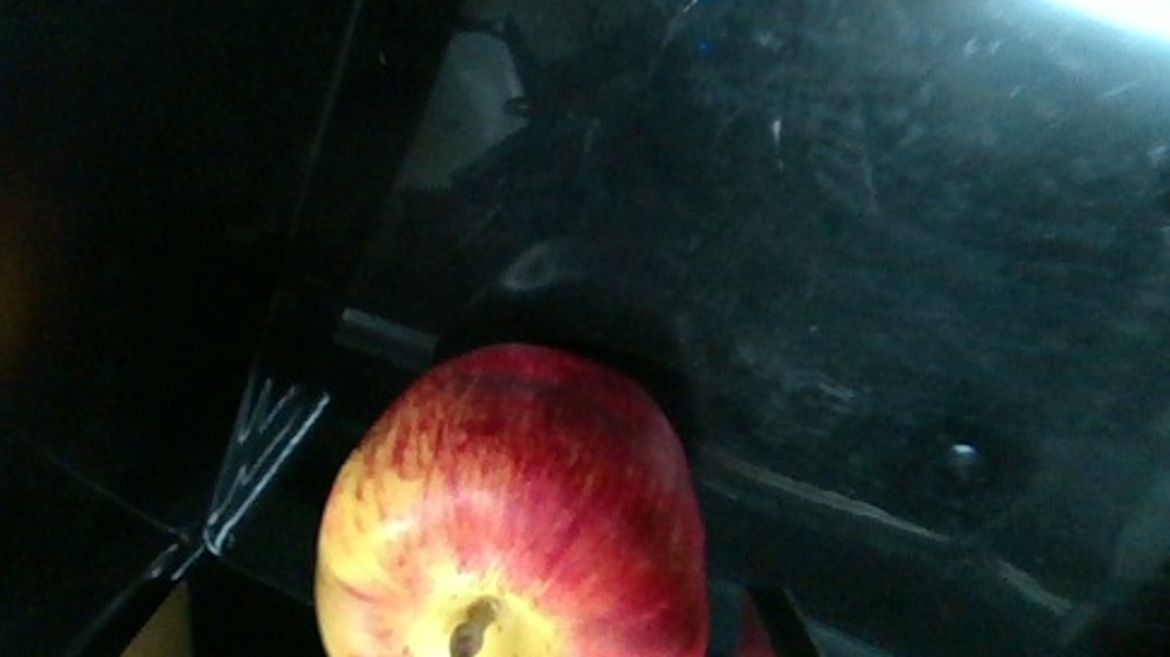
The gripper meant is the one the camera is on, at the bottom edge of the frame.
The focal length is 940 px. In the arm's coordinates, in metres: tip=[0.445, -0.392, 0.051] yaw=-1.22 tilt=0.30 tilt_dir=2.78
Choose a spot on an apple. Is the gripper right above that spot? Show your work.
Apple: pixel (511, 583)
Where the gripper would land: (464, 635)
Gap right in the image ≈ 0.011 m
Gap up in the image ≈ 0.021 m
Image right, in the arm's axes = (cos(yaw), sin(yaw)) = (cos(-1.22), sin(-1.22)) = (0.344, -0.939)
Image up, in the arm's axes = (-sin(yaw), cos(yaw)) = (0.939, 0.344)
Move = gap right × image right + gap up × image up = 0.011 × (0.344, -0.939) + 0.021 × (0.939, 0.344) = (0.024, -0.003) m
Goal = tip + move = (0.445, -0.392) + (0.024, -0.003) = (0.469, -0.395) m
Length of the move = √(0.024² + (-0.003)²) = 0.024 m
Lined up (within 0.02 m)? 0.024 ≥ 0.02, so no
